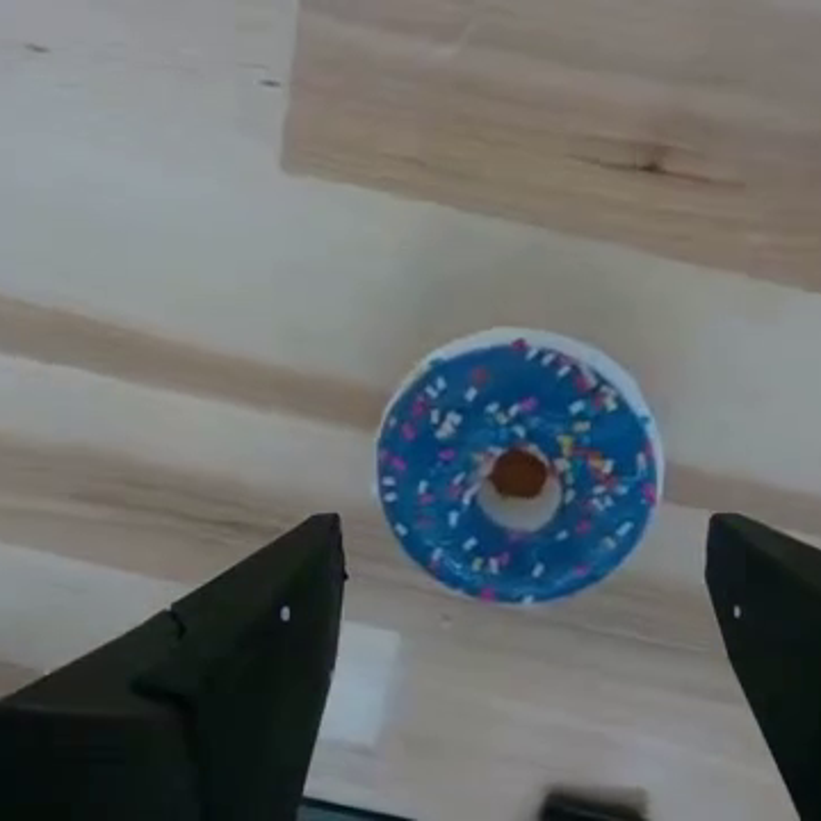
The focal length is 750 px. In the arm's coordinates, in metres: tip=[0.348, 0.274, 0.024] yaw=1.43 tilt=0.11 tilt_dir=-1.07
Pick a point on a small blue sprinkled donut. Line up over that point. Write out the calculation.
Small blue sprinkled donut: pixel (518, 470)
Spot straight below the gripper: (528, 490)
Error right in the picture ≈ -0.002 m
Error up in the picture ≈ 0.003 m
Picture right, in the arm's axes = (cos(yaw), sin(yaw)) = (cos(1.43), sin(1.43)) = (0.140, 0.990)
Picture up, in the arm's axes = (-sin(yaw), cos(yaw)) = (-0.990, 0.140)
Move = error right · picture right + error up · picture up = -0.002 · (0.140, 0.990) + 0.003 · (-0.990, 0.140) = (-0.003, -0.002) m
Goal = tip + move = (0.348, 0.274) + (-0.003, -0.002) = (0.345, 0.272) m
Distance to move = √((-0.003)² + (-0.002)²) = 0.004 m
Lined up already (within 0.02 m)? 0.004 < 0.02, so yes
